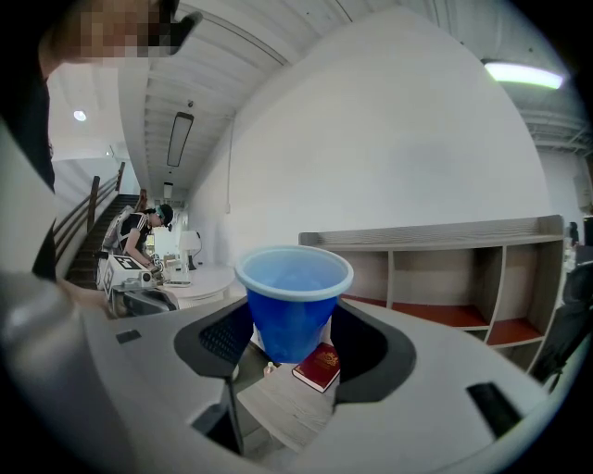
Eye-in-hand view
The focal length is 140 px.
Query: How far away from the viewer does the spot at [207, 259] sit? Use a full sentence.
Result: From where the picture was taken, the spot at [207, 259] is about 195.9cm away.
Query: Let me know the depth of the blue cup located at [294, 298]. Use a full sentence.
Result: The camera's distance to the blue cup located at [294, 298] comes out to 5.5cm.
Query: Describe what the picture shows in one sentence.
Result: A gripper holds a blue cup above a small surface with a dark red book on it, with an empty wooden shelf unit against a white wall and people and a staircase off to the left.
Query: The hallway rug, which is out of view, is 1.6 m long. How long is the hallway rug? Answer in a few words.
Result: 1.6 m
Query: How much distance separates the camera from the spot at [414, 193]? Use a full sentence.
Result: The camera sees the spot at [414, 193] at a depth of 37.3cm.
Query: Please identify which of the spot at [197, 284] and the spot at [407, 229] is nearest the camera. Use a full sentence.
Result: Of the two, the spot at [197, 284] and the spot at [407, 229], the one nearest the camera is the spot at [407, 229].
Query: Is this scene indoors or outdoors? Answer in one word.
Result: Indoors
